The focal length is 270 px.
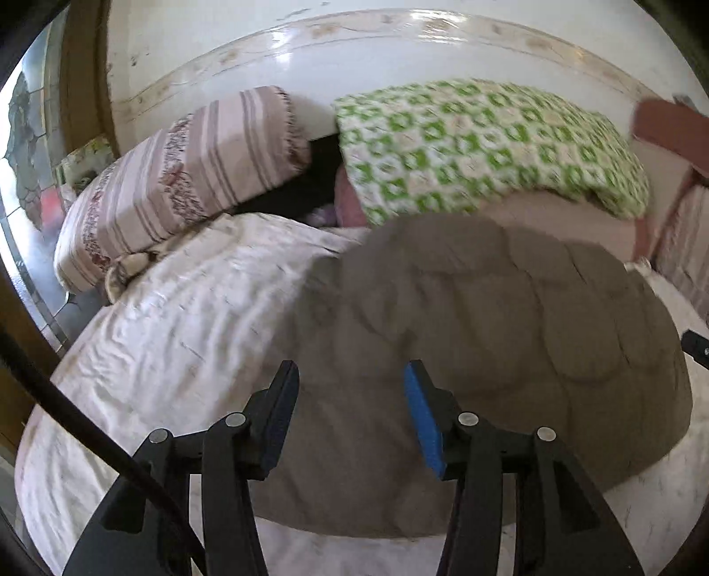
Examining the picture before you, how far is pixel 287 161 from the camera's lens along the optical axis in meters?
0.474

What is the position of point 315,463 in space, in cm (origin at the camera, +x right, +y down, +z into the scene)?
(-2.8, 12.5, 17.7)

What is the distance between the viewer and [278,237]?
50.8cm

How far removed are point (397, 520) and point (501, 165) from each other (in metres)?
0.467

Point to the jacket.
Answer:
[487, 337]

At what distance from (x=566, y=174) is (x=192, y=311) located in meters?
0.661

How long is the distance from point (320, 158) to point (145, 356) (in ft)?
1.694

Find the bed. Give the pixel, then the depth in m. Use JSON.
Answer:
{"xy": [155, 318], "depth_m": 0.381}

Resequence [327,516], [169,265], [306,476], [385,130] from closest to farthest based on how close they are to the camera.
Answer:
[327,516], [306,476], [385,130], [169,265]

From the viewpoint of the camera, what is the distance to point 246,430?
6.8cm

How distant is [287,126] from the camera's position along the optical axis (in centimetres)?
43.2

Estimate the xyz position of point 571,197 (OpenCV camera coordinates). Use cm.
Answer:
(42.9, -19.4, 38.0)

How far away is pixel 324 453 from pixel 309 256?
1.178ft

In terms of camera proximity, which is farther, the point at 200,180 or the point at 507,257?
the point at 200,180

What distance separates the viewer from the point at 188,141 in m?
0.433

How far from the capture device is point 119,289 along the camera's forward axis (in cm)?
42.6

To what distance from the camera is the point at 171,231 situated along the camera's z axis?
1.583 feet

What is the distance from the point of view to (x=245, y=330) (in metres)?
0.351

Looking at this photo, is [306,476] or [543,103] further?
[543,103]
